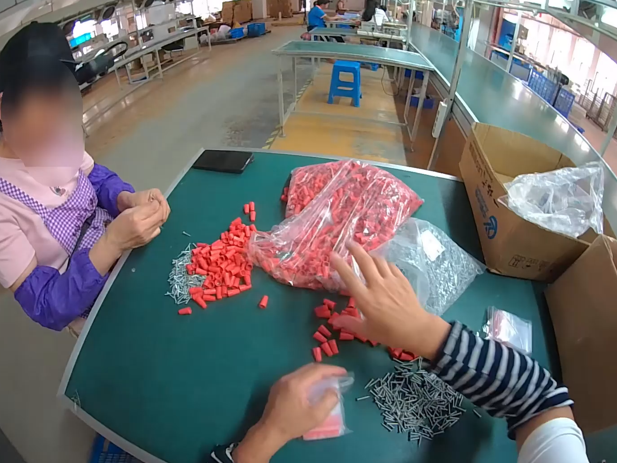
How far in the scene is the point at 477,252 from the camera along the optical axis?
0.524 meters

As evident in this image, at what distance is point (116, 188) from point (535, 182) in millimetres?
949

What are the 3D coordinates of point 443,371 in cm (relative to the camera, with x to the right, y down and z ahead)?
(15.8, 16.3, 26.4)

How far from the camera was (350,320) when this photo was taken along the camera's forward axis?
34.8 centimetres

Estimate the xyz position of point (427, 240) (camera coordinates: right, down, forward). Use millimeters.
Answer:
(218, 16, 472)

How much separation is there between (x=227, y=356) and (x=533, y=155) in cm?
93.3

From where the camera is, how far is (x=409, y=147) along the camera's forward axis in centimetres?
206.8

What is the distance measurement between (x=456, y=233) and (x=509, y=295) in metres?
0.187

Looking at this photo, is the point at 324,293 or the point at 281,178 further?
the point at 281,178

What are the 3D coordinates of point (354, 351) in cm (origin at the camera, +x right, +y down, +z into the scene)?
(7.3, 18.9, 40.2)

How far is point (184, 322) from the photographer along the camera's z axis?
42.6 centimetres

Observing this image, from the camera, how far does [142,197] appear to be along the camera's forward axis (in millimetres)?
528

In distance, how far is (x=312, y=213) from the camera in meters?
0.517

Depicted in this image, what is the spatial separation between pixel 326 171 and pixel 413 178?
9.94 inches

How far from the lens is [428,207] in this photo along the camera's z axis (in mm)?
611

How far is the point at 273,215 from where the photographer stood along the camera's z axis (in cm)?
59.2

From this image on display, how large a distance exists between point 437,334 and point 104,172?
823mm

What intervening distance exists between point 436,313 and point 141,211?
53.3cm

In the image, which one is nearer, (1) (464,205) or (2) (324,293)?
(2) (324,293)

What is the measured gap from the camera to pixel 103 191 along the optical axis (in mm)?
572
